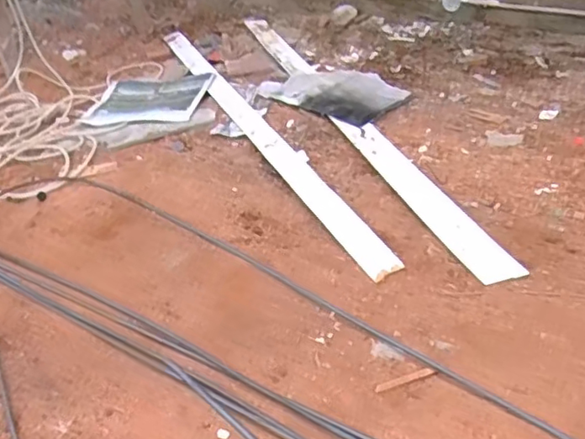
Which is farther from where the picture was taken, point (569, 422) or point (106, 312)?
point (106, 312)

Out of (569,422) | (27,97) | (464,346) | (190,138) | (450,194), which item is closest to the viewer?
(569,422)

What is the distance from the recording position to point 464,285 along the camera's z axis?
963 mm

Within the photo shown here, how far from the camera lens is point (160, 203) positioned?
1.260 metres

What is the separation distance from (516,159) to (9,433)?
3.468 ft

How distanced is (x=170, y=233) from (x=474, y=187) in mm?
622

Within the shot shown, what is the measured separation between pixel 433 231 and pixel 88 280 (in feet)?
2.076

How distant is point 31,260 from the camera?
1114 millimetres

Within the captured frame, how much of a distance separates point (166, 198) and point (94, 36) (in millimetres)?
1287

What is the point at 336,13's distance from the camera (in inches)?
81.07

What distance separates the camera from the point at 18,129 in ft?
5.438

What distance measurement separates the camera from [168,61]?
1.963 m

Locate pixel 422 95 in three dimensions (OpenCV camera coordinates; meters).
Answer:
(0.338, -0.322, 1.519)

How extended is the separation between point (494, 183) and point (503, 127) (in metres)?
0.231

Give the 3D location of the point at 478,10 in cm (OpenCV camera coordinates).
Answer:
(58.2, -65.3, 182.6)

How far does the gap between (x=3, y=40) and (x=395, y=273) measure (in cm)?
159.0

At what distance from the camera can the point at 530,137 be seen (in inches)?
51.49

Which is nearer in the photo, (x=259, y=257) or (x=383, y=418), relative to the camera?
(x=383, y=418)

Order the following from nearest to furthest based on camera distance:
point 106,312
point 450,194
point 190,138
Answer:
point 106,312 < point 450,194 < point 190,138

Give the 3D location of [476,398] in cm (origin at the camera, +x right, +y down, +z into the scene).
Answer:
(24.0, 23.2, 75.9)

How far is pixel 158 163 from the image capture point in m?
1.424

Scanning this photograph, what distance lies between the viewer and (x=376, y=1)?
198.1cm

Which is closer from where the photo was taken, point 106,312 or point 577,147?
point 106,312
